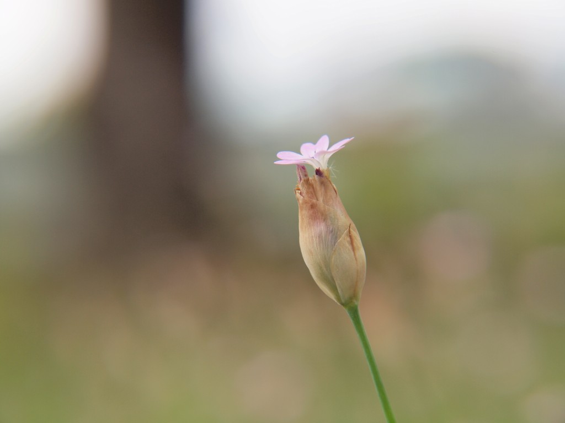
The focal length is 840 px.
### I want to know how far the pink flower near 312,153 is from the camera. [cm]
7.7 cm

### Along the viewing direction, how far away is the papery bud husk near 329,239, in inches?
3.1 in

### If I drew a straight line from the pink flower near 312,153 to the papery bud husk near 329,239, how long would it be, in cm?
0.8 cm

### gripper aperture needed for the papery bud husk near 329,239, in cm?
0.6 cm

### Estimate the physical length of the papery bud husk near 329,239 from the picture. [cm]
1.3 cm

